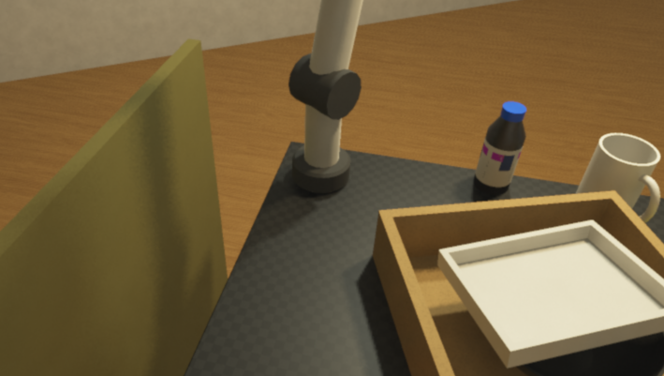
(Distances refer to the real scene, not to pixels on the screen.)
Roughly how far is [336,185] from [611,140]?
37.0 centimetres

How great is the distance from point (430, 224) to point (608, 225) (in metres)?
0.227

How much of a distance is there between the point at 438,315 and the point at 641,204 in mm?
381

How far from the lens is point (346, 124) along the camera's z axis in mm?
2342

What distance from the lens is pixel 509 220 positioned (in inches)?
25.80

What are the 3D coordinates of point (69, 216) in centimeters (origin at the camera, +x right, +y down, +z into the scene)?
(-26.7, 2.9, 53.2)

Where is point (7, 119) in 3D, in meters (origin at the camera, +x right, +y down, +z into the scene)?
(-1.399, -0.295, 2.246)

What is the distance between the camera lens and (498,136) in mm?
721

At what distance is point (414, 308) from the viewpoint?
1.698 feet

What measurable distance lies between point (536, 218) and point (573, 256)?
0.079 meters

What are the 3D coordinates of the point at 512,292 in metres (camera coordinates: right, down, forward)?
(0.183, 0.106, 0.549)

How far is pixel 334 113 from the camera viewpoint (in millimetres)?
678

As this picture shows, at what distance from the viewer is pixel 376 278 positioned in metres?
0.642

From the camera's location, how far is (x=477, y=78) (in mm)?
2728

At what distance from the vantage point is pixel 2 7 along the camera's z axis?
230.7cm

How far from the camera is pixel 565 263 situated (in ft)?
1.917
